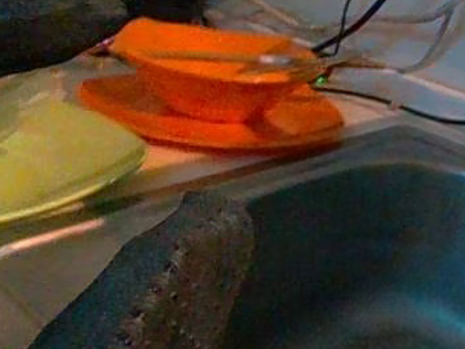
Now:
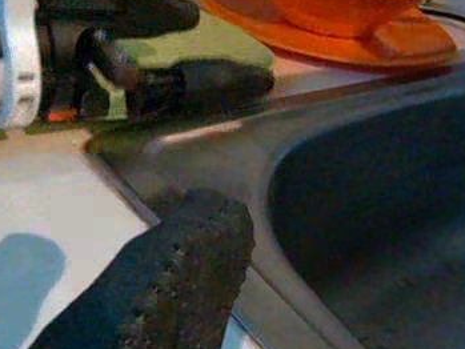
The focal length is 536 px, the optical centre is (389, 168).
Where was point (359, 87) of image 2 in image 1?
[243, 170]
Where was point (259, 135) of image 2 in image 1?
[125, 230]
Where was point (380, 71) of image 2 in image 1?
[268, 152]
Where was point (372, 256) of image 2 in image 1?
[273, 340]
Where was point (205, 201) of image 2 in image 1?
on the gripper
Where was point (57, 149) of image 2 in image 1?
out of view
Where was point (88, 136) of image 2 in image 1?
out of view
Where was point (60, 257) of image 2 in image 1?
out of view
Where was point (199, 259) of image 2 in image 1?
on the gripper
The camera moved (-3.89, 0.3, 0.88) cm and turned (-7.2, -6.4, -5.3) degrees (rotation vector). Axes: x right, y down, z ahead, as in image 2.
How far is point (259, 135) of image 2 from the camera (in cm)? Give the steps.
Same point in image 1: (125, 230)
Lens distortion: small
Corrected for the turn = (125, 230) rotated by (7.2, 6.4, 5.3) degrees = (195, 140)
Shift in x = 195 − 259 = -64 px
Pixels from centre = 195 − 389 = -194 px
Depth = (focal length × move right − pixels from centre × move ahead) ÷ shift = (536 × (-3.89) − (-194) × 0.88) ÷ (-64) = (-2085.04 − (-170.72)) ÷ (-64) = -1914.32 ÷ (-64) = 29.9 cm
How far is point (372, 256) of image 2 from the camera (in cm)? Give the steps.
Same point in image 1: (273, 340)
Lens distortion: small
Corrected for the turn = (273, 340) rotated by (7.2, 6.4, 5.3) degrees = (325, 258)
Shift in x = 325 − 372 = -47 px
Pixels from centre = 325 − 389 = -64 px
Depth = (focal length × move right − pixels from centre × move ahead) ÷ shift = (536 × (-3.89) − (-64) × 0.88) ÷ (-47) = (-2085.04 − (-56.32)) ÷ (-47) = -2028.72 ÷ (-47) = 43.2 cm
